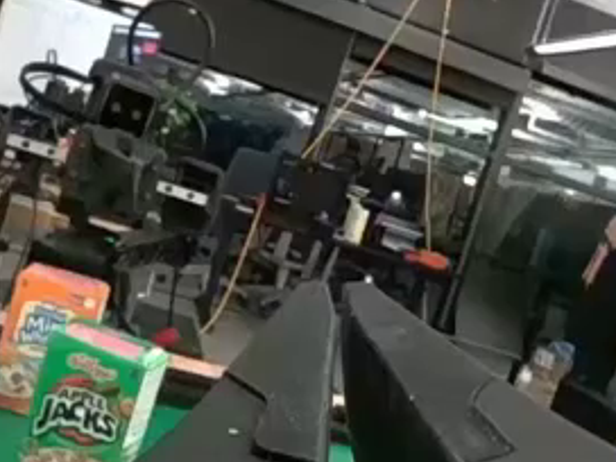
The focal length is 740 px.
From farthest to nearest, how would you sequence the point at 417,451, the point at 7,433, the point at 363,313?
the point at 7,433
the point at 363,313
the point at 417,451

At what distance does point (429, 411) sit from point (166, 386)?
654mm

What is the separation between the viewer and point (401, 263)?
457.8 cm

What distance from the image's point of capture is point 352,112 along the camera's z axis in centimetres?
473.7

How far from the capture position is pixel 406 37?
4.769 m

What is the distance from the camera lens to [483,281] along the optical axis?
4.910m

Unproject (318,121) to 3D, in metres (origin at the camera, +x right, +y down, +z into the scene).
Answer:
(0.059, -0.706, 4.699)

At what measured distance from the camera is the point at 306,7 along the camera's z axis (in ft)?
15.245

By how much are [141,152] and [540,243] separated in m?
4.703

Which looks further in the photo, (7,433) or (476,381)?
(7,433)

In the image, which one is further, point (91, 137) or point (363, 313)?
point (91, 137)

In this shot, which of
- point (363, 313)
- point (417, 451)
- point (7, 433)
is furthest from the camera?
point (7, 433)

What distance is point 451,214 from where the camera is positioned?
4.881 metres

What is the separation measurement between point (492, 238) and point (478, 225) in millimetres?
128

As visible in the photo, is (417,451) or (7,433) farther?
(7,433)

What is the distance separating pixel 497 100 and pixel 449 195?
709 millimetres

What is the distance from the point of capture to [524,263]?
4949 mm

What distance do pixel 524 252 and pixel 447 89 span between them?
1.193 metres

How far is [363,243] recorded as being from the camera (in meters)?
4.410

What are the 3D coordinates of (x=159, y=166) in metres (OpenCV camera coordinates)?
(-0.120, -0.052, 0.588)

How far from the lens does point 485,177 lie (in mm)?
4904

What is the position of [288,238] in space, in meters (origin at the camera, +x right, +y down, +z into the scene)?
(-0.117, 0.041, 4.247)
